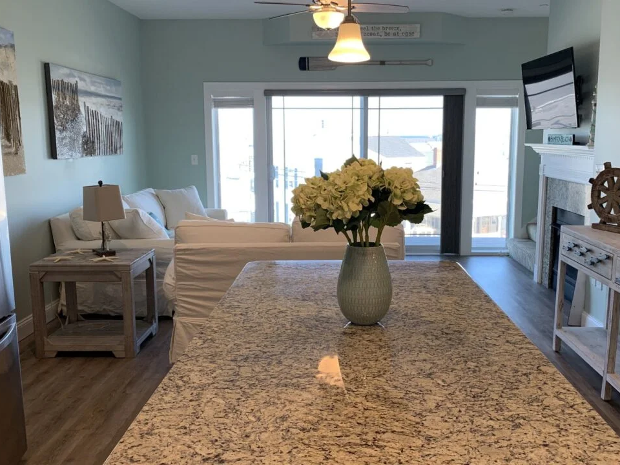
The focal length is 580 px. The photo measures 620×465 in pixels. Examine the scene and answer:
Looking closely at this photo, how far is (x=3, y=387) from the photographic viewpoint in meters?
2.27

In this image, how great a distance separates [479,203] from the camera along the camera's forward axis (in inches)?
276

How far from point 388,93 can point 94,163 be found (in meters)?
3.33

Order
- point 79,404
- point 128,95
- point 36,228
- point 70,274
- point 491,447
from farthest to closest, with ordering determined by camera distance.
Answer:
point 128,95 > point 36,228 > point 70,274 > point 79,404 > point 491,447

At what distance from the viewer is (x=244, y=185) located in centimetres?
712

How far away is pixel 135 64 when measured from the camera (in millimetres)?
6581

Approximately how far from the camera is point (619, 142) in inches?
142

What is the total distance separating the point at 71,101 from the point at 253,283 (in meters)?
3.57

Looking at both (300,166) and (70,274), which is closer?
(70,274)

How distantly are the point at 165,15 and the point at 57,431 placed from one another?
4.98 metres

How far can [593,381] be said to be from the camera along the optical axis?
10.8 ft

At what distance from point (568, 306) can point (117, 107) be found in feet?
15.3

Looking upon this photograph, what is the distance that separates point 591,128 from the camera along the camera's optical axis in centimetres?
442

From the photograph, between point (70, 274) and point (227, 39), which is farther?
point (227, 39)

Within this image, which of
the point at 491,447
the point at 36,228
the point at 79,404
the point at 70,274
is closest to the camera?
the point at 491,447

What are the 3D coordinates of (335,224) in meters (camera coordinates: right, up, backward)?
(0.07, 0.02, -1.50)

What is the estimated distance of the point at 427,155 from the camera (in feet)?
22.8

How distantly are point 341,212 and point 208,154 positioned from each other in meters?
5.69

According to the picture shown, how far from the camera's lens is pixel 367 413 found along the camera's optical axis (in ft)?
3.66

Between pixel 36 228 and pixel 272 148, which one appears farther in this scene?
pixel 272 148

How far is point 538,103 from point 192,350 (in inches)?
186

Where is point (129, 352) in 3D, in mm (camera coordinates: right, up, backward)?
(-1141, -759, -3714)

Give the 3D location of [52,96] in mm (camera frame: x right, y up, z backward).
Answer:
(-1995, 1055, -4574)
